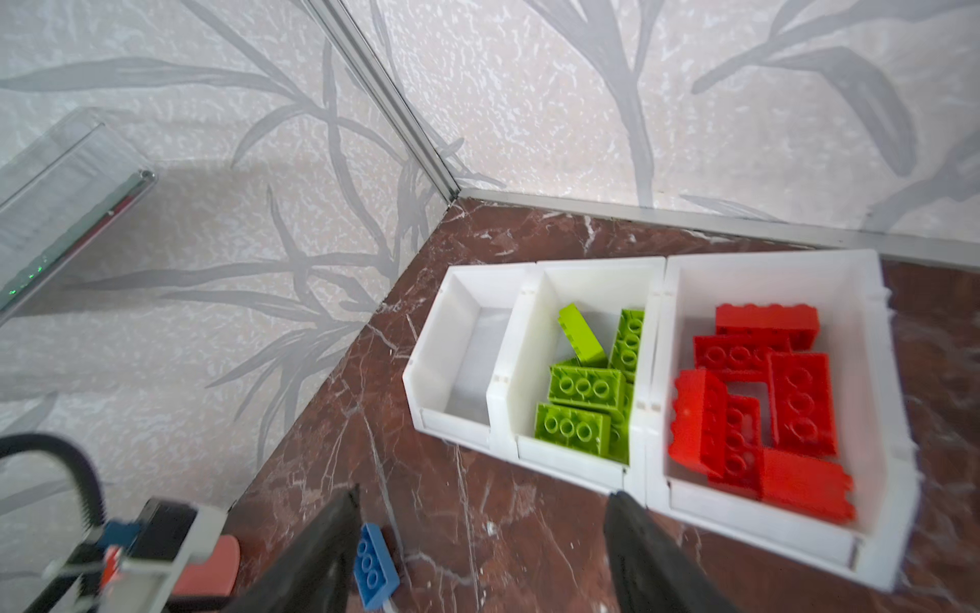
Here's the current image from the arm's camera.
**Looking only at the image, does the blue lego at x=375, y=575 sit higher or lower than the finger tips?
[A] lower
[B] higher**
A

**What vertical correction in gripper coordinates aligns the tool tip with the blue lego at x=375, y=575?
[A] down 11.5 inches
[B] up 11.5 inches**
A

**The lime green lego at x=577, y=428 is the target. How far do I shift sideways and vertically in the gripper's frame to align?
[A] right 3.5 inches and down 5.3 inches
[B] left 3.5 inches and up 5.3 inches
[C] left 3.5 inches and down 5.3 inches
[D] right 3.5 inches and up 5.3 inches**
A

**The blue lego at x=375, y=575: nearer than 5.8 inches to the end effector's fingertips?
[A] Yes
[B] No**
B

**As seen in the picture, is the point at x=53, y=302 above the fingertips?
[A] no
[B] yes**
B

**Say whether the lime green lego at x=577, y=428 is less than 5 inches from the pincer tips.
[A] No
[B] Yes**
A

